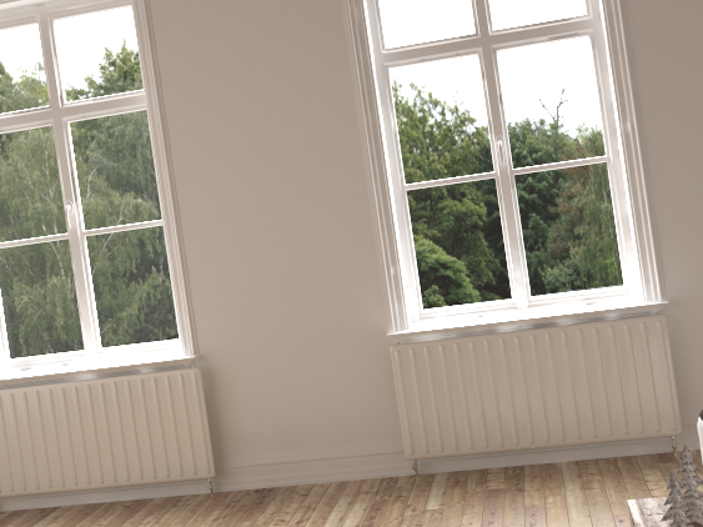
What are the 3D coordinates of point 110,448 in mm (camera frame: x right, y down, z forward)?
(-1169, 898, 5347)

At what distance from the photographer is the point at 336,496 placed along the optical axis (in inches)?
197

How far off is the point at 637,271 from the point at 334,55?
170 centimetres

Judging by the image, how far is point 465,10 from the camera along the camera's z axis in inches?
206

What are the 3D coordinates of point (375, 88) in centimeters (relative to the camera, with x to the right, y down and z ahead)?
(11, -82, 515)

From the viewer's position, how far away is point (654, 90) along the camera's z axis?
4.93 metres

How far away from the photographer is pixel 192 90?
5240 millimetres

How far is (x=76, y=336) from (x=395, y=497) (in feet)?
6.21

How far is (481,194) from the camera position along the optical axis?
17.3 ft

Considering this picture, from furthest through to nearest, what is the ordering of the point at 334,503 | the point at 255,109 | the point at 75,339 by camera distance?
the point at 75,339 → the point at 255,109 → the point at 334,503

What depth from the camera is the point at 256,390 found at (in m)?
5.30

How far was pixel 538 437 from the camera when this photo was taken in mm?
5045

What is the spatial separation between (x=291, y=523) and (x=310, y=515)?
12cm

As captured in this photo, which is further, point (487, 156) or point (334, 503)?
point (487, 156)

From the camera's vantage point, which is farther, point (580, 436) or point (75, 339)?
point (75, 339)

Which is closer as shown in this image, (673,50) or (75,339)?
(673,50)

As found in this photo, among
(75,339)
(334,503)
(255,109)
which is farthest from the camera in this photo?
(75,339)

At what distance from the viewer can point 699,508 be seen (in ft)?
10.1

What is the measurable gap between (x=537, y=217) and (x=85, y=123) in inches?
90.5

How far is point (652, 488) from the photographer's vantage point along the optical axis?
4.50 metres

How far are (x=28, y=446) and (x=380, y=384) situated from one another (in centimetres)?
177

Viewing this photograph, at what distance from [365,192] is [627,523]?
1.89 m

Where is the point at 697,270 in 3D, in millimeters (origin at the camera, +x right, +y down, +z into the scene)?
(1514, 27, 4962)
